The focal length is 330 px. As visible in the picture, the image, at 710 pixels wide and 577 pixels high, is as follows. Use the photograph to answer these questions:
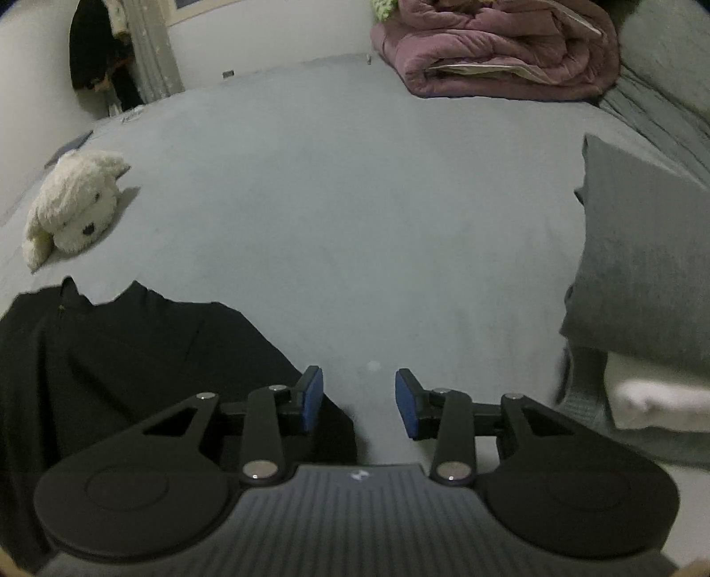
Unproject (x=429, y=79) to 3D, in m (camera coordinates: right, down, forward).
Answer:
(0.131, -0.397, 0.503)

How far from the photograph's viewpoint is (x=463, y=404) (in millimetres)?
86

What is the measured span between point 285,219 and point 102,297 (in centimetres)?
21.2

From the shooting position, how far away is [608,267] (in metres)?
0.10

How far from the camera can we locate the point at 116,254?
0.31m

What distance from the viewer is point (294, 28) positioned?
1.53 meters

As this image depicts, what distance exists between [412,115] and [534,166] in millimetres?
216

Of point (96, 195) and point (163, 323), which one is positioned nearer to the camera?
point (163, 323)

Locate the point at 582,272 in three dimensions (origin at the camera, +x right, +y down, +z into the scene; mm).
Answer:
(88, -9, 108)

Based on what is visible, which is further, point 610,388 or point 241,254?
point 241,254

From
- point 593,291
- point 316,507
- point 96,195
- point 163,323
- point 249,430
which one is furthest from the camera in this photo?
point 96,195

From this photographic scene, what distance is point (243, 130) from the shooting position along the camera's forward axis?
49.6cm

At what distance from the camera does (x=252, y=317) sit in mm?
230

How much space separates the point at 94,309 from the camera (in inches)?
9.77

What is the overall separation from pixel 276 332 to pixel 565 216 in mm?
276

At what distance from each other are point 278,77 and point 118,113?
179.7 centimetres

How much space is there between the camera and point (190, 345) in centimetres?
20.5

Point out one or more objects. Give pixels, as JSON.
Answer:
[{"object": "plush toy", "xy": [75, 208]}, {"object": "grey pillow", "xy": [643, 266]}]
